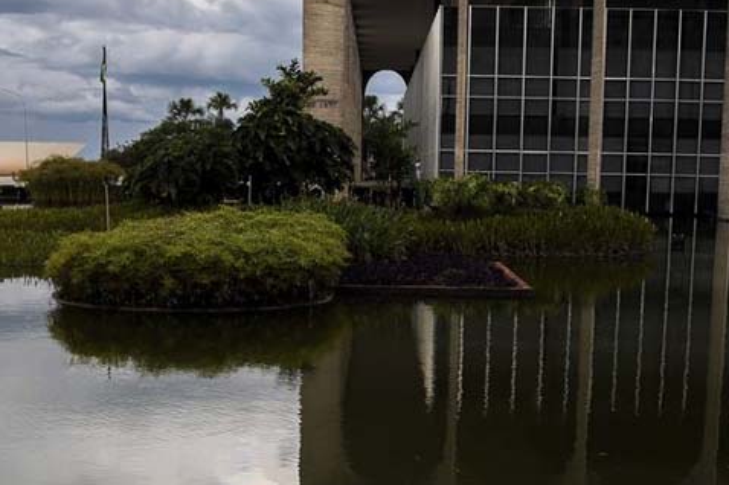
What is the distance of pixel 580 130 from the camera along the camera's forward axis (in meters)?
42.1

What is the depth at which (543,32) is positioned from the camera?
4193cm

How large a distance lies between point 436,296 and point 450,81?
26.3 meters

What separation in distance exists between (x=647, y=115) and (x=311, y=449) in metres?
36.6

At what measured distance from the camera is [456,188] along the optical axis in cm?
2759

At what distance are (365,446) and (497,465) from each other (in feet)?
3.65

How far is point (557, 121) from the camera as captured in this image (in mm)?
42039

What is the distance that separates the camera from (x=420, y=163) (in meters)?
55.4

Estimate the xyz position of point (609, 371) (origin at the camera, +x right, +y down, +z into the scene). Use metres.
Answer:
(2.67, 1.41, 11.81)

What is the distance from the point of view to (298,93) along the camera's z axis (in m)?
28.8

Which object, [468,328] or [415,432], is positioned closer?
[415,432]

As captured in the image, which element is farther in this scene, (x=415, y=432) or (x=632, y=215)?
(x=632, y=215)

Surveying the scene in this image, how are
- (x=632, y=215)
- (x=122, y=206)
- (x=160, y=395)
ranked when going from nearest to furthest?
1. (x=160, y=395)
2. (x=632, y=215)
3. (x=122, y=206)

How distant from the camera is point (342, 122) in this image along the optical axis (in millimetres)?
41502

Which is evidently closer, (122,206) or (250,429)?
(250,429)

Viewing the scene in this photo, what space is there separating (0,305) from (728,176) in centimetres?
3182

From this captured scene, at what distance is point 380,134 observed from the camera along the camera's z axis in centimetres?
5974

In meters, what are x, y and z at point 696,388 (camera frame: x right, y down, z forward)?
(3.40, 1.50, 11.10)

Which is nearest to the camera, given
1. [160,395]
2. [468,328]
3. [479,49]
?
[160,395]

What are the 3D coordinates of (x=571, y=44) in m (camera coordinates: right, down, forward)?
(7.87, -7.50, 41.96)

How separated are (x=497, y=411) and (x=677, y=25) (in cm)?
3567

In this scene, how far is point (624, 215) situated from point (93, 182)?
26337 millimetres

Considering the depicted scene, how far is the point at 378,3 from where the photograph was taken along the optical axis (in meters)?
58.4
